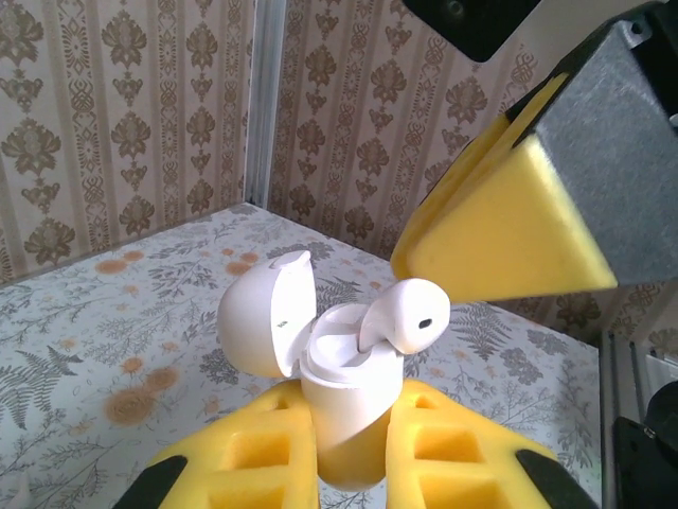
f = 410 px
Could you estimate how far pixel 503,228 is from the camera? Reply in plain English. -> The depth of pixel 503,228 is 8.6 centimeters.
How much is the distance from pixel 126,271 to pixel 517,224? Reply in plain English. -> The distance from pixel 126,271 to pixel 517,224 is 62.0 centimeters.
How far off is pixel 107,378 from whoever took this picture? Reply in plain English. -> From where the picture was taken, pixel 107,378 is about 42.7 centimeters away.
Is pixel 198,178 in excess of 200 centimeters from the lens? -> Nope.
